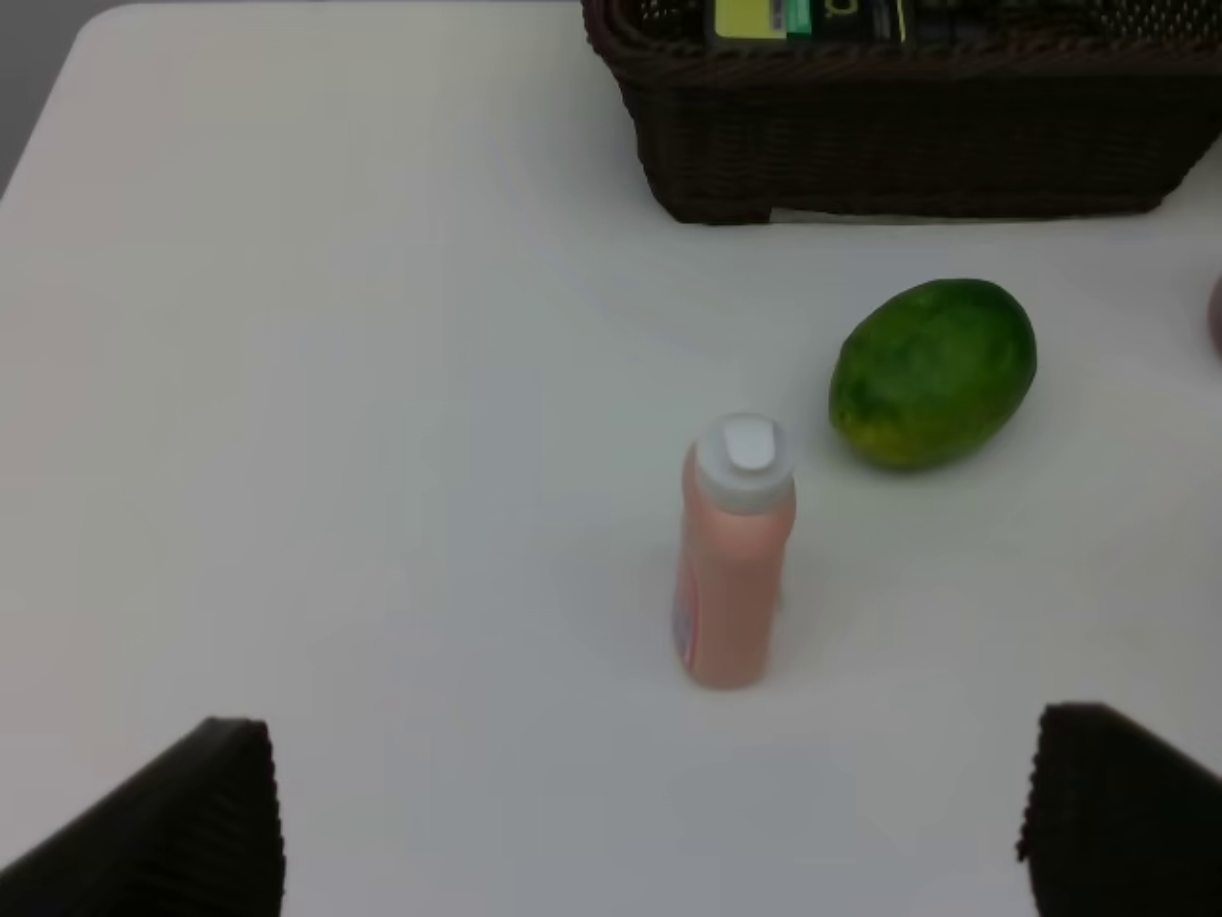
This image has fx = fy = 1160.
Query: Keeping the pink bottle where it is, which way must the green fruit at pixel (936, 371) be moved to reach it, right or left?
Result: Left
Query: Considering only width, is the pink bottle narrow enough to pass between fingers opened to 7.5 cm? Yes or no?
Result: Yes
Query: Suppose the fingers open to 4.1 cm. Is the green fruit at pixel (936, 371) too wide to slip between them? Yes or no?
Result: Yes
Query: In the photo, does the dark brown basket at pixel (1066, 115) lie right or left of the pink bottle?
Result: Right
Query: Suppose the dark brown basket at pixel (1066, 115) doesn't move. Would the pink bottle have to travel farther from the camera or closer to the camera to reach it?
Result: Farther
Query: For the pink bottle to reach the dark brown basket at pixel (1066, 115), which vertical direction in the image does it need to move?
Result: Up
